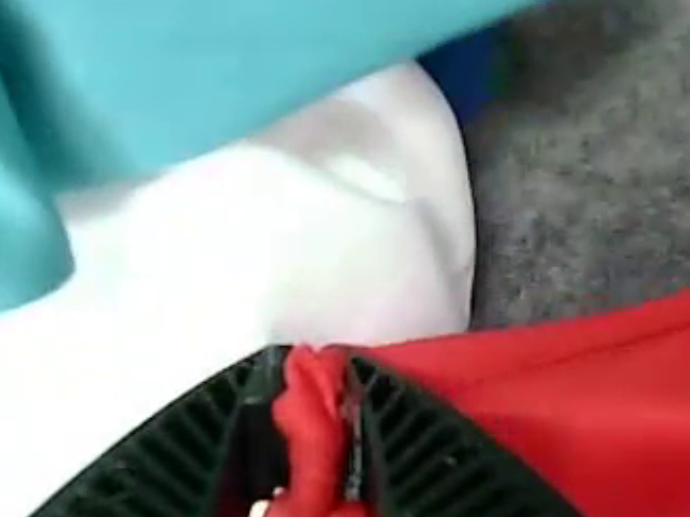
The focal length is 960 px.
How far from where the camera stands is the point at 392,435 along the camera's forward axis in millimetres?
112

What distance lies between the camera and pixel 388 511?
0.099m

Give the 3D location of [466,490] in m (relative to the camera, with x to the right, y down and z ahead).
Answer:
(0.013, 0.024, 0.101)

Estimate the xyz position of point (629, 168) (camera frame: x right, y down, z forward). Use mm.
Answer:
(50, -16, 168)

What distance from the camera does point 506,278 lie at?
17.4 cm

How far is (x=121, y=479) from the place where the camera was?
10.2cm

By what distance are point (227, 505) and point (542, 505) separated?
0.034 meters

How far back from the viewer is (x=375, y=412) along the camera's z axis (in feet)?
0.386

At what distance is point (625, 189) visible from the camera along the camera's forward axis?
16.9 centimetres

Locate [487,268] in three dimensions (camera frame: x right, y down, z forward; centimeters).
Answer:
(2.6, 0.2, 17.3)

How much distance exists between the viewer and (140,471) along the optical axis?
104 mm

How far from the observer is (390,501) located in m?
0.100

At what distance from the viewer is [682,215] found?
0.554ft
